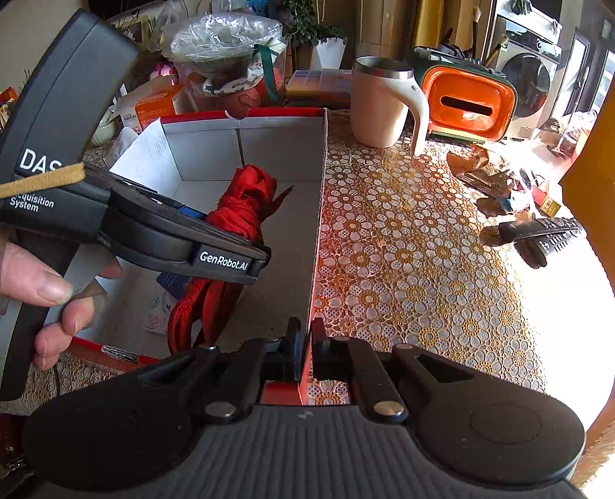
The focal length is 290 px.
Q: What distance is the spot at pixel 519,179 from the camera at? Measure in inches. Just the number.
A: 13
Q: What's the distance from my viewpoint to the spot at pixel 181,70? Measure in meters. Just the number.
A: 0.39
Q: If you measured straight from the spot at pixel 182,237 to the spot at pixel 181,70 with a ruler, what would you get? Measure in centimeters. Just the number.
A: 46
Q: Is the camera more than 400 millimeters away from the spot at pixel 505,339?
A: no
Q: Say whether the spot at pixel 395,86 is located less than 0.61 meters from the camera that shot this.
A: yes
